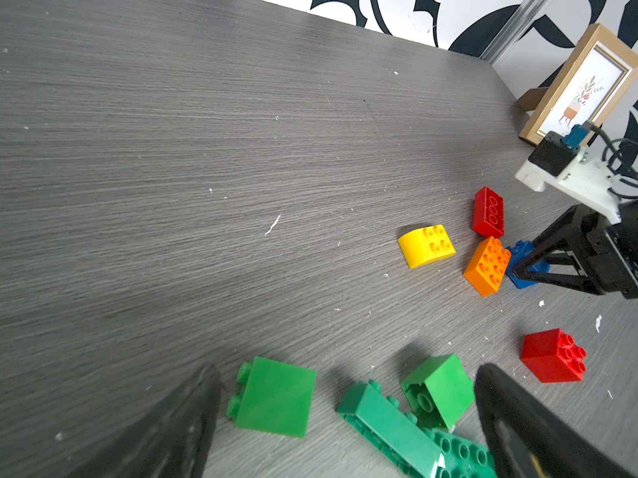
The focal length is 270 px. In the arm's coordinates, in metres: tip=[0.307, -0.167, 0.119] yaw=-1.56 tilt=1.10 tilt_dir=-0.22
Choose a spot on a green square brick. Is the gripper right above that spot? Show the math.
Green square brick: pixel (270, 407)
Going straight down, the gripper lands at: (291, 395)
Offset right in the image ≈ -0.011 m
Offset up in the image ≈ -0.006 m
Image right, in the arm's axes = (cos(yaw), sin(yaw)) = (cos(-1.56), sin(-1.56)) = (0.011, -1.000)
Image up, in the arm's axes = (-sin(yaw), cos(yaw)) = (1.000, 0.011)
Move = offset right × image right + offset up × image up = -0.011 × (0.011, -1.000) + (-0.006) × (1.000, 0.011) = (-0.006, 0.011) m
Target = tip + move = (0.307, -0.167) + (-0.006, 0.011) = (0.301, -0.156) m
Length of the move = √((-0.006)² + 0.011²) = 0.013 m
Lined up (within 0.02 m)? 0.013 < 0.02, so yes
